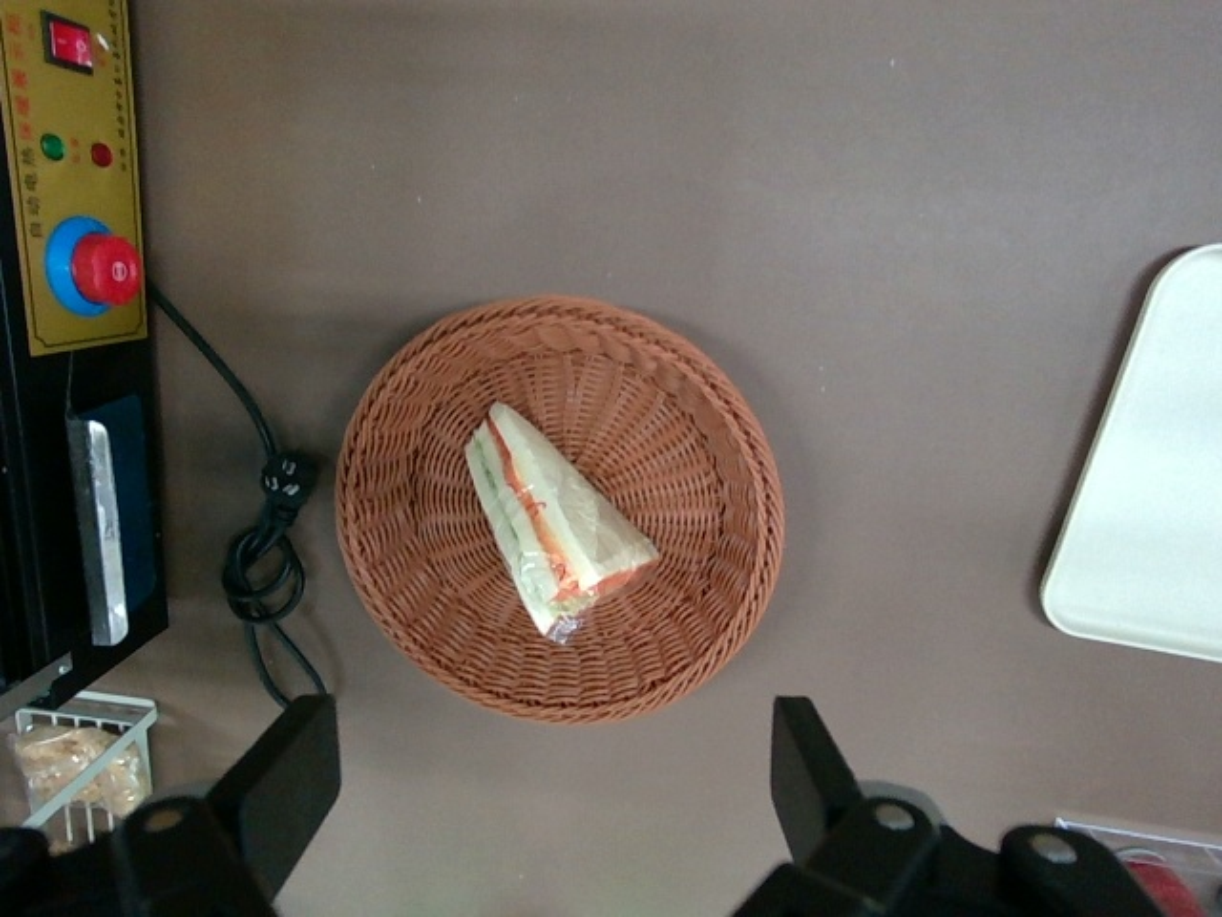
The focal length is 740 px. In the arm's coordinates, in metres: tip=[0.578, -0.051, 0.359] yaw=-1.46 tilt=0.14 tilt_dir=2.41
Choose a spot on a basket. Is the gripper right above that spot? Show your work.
Basket: pixel (638, 409)
Where the gripper would land: (646, 416)
Gap right in the image ≈ -0.006 m
Gap up in the image ≈ 0.004 m
Image right, in the arm's axes = (cos(yaw), sin(yaw)) = (cos(-1.46), sin(-1.46)) = (0.111, -0.994)
Image up, in the arm's axes = (-sin(yaw), cos(yaw)) = (0.994, 0.111)
Move = gap right × image right + gap up × image up = -0.006 × (0.111, -0.994) + 0.004 × (0.994, 0.111) = (0.003, 0.006) m
Goal = tip + move = (0.578, -0.051) + (0.003, 0.006) = (0.581, -0.045) m
Length of the move = √(0.003² + 0.006²) = 0.007 m
Lined up (within 0.02 m)? 0.007 < 0.02, so yes
